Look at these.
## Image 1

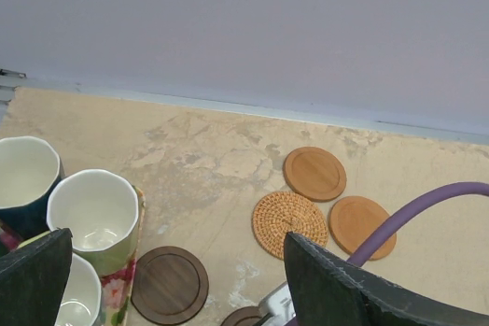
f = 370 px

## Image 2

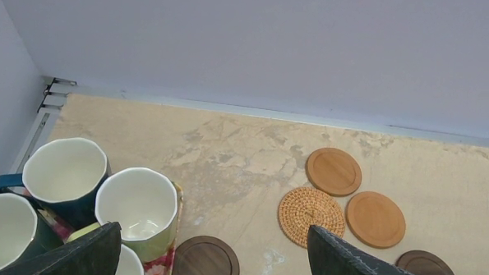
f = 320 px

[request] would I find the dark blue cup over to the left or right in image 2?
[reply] left
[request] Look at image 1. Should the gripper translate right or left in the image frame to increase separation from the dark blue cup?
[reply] right
